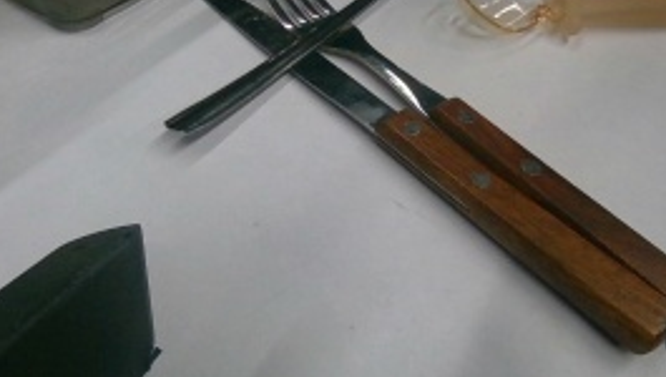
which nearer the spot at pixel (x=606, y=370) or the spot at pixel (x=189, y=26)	spot at pixel (x=606, y=370)
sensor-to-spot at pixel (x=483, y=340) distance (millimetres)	136
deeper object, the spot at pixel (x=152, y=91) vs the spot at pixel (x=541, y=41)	spot at pixel (x=541, y=41)
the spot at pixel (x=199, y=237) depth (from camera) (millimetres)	149
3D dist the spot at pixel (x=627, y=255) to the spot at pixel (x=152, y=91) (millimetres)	153
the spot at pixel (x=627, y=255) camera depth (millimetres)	144
